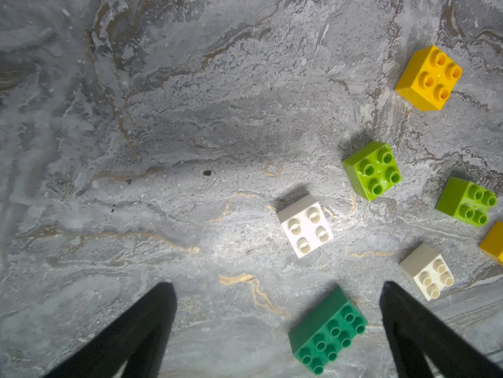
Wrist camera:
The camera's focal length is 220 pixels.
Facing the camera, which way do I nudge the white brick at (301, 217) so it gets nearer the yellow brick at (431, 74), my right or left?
Left
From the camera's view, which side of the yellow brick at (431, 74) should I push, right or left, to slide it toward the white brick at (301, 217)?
Right
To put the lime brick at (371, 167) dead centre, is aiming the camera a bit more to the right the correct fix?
Yes
